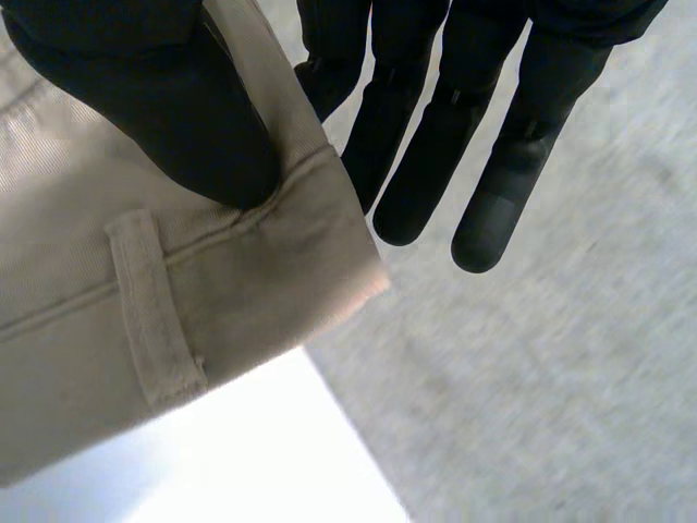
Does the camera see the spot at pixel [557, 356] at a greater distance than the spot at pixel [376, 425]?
no

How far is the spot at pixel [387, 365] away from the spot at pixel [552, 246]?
approx. 295 millimetres

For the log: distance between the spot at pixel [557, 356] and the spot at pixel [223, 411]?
approx. 467 millimetres

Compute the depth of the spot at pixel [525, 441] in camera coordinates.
approx. 603 millimetres

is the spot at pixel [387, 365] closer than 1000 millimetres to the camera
yes

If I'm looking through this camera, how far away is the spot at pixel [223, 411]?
approx. 598 millimetres

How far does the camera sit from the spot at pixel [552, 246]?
approx. 581 millimetres

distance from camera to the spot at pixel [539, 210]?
approx. 585 millimetres

